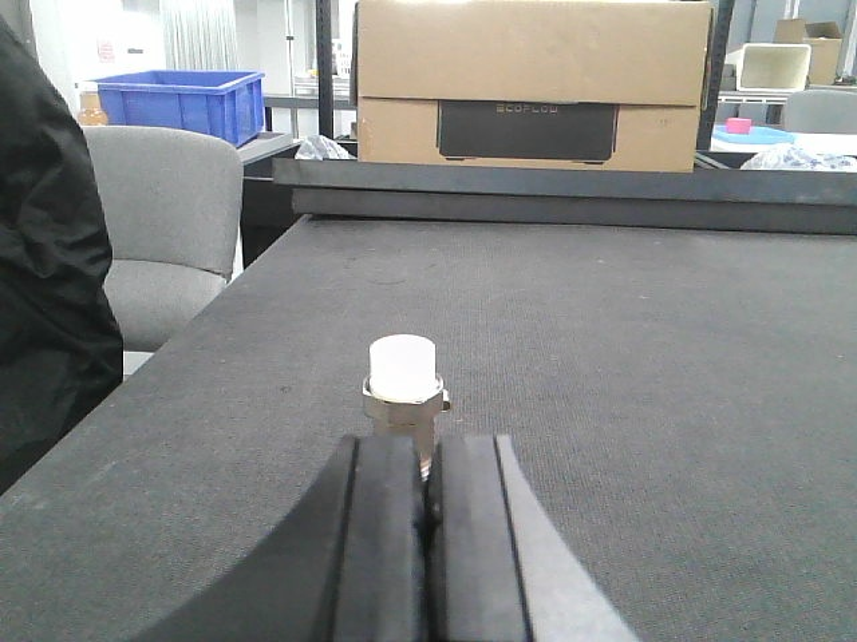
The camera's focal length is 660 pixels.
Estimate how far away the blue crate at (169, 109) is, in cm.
170.7
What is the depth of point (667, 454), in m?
0.39
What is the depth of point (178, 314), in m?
1.23
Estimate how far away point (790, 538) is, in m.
0.33
